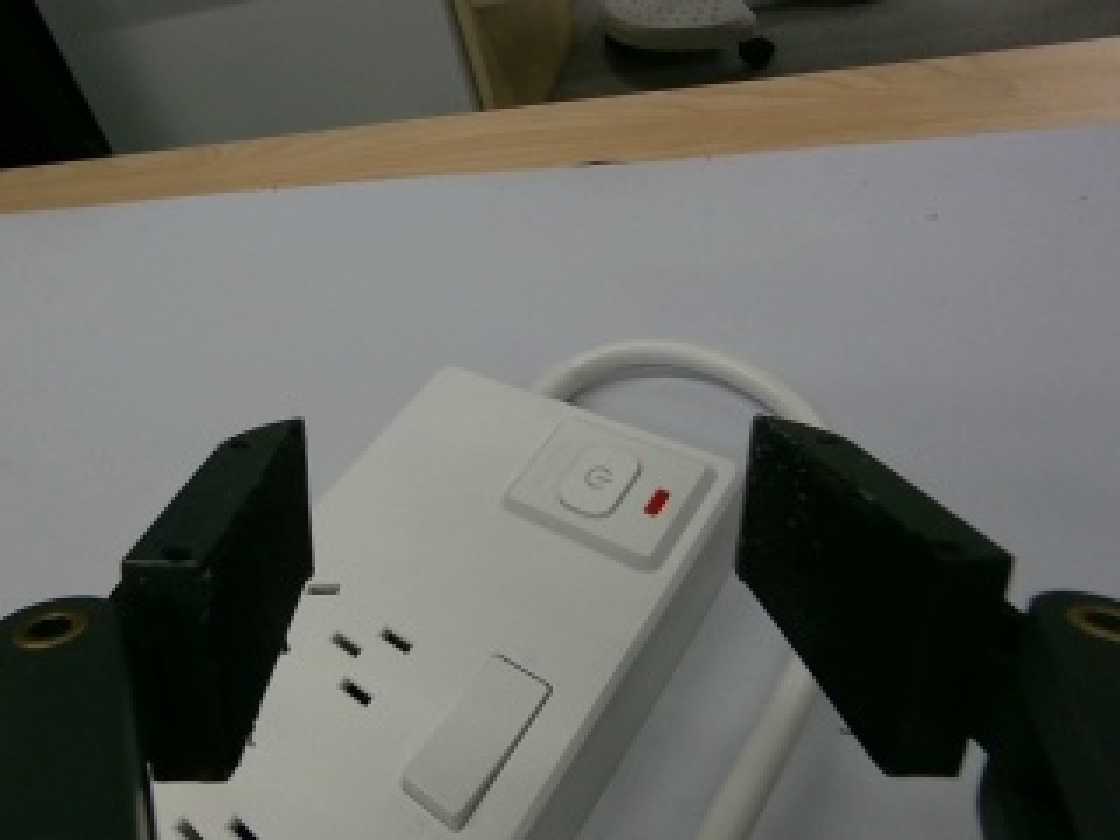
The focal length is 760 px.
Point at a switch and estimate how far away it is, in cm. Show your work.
Pixel: (460, 761)
Endpoints: (443, 721), (505, 760)
Size in pixels = √((505 − 443)² + (760 − 721)²) = 73 px
Real size ≈ 1.3 cm
Depth = focal length × real size / size in pixels = 760 × 1.3 / 73 = 13.5 cm
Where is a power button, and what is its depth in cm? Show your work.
Pixel: (603, 470)
Endpoints: (576, 465), (622, 496)
Size in pixels = √((622 − 576)² + (496 − 465)²) = 55 px
Real size ≈ 1.2 cm
Depth = focal length × real size / size in pixels = 760 × 1.2 / 55 = 16.6 cm
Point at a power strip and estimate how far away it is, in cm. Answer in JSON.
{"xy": [519, 537], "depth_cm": 16.2}
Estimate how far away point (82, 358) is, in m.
0.308
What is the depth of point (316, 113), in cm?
140.4
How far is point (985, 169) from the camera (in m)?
0.233
